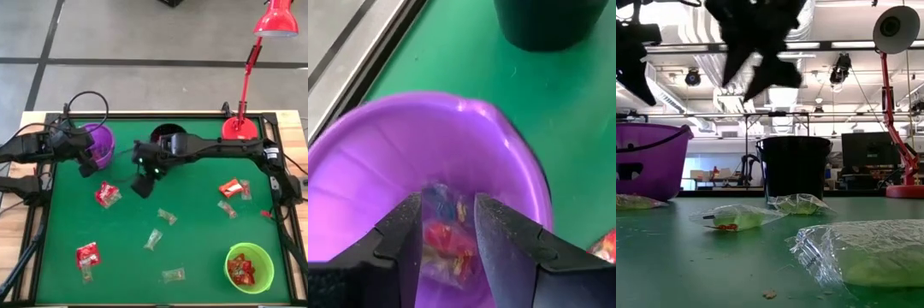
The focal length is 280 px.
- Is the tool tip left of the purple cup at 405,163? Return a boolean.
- false
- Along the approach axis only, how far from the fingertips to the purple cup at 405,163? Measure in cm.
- approx. 13.7 centimeters
